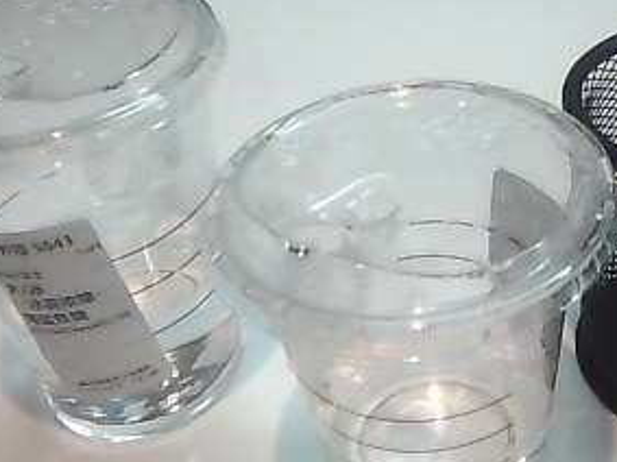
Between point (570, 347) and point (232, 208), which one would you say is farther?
point (570, 347)

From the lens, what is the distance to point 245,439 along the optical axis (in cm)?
32.0

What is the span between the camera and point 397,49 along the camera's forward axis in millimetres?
499

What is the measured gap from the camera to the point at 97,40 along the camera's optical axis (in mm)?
278

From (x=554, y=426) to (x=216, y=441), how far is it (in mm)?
106

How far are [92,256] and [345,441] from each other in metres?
0.085

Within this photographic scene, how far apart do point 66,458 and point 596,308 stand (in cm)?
17.2

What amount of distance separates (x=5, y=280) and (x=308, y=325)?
107 millimetres

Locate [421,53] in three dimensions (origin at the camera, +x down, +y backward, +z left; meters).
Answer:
(-0.090, -0.493, -0.057)

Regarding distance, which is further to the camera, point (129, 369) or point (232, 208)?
point (129, 369)

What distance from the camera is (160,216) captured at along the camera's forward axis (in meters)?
0.278

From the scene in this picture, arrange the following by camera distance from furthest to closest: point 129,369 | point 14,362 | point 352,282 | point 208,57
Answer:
point 14,362 > point 129,369 > point 208,57 > point 352,282

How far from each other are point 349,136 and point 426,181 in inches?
1.05

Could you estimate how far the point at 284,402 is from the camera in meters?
0.328

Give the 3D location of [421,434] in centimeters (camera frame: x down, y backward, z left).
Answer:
(4.8, -23.6, -2.7)

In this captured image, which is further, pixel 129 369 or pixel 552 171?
pixel 129 369

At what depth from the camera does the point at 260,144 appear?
25.1 cm

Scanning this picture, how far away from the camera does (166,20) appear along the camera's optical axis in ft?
0.904

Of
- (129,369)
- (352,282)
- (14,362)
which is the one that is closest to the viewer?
(352,282)

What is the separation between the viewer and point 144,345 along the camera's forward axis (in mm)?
301

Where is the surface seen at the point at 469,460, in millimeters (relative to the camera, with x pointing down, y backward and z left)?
(57, -245, -40)

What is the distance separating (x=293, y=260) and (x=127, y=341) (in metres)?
0.101

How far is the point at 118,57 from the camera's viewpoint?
269 mm
